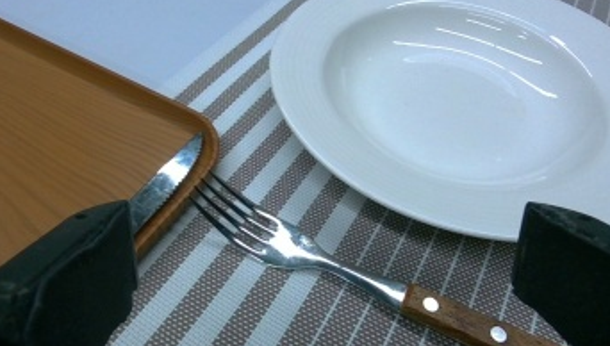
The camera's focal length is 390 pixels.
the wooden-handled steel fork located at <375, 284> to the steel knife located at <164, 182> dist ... 11 centimeters
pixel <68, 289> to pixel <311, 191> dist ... 15 centimeters
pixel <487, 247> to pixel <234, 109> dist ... 16 centimeters
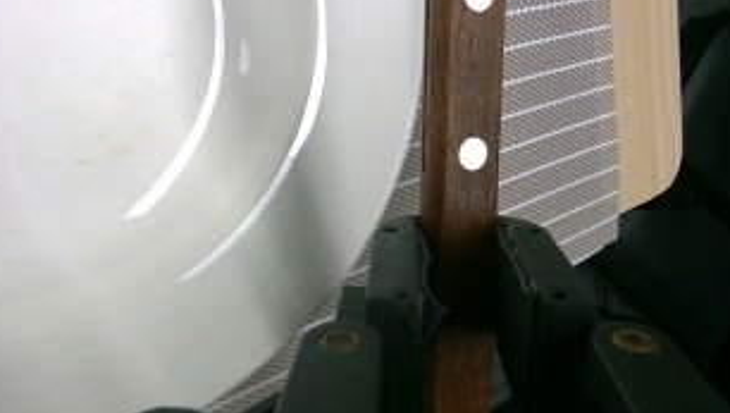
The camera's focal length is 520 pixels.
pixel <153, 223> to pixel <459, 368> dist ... 9 centimeters
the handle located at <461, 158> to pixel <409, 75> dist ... 6 centimeters
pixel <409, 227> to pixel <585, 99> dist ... 15 centimeters
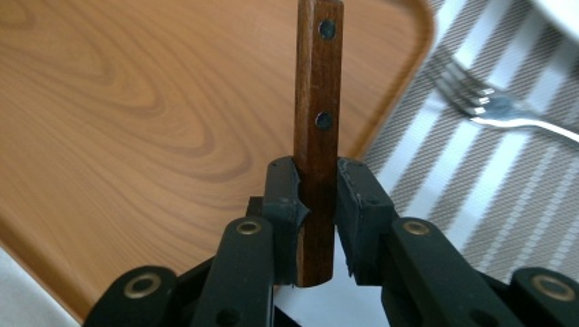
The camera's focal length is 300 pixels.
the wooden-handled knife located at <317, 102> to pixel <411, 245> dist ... 5 centimeters
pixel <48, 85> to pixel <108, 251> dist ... 13 centimeters
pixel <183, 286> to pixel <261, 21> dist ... 18 centimeters
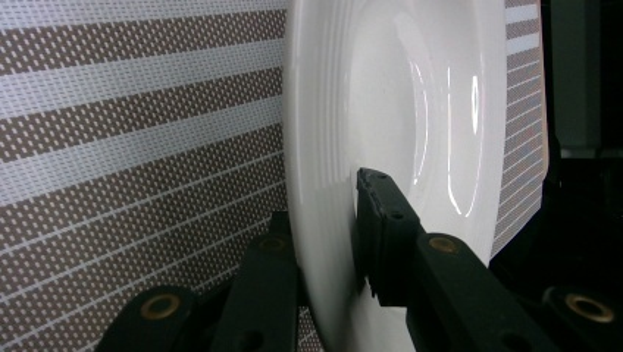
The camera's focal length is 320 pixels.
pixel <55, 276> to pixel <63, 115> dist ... 5 centimeters
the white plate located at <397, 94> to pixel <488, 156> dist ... 6 centimeters
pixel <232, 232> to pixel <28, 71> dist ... 8 centimeters
